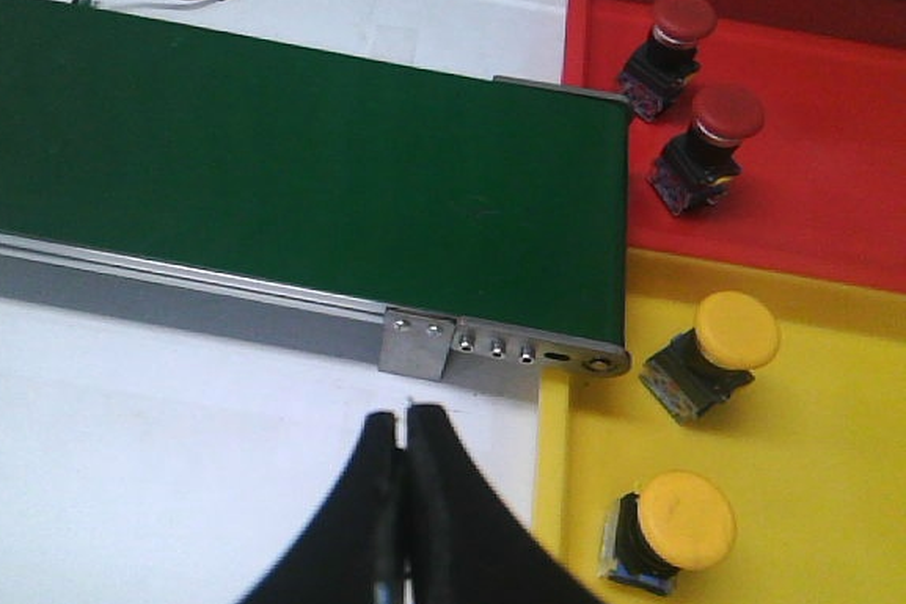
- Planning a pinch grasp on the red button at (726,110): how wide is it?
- approx. 37mm
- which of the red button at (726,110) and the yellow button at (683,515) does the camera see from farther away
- the red button
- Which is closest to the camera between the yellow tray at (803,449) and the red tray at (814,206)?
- the yellow tray
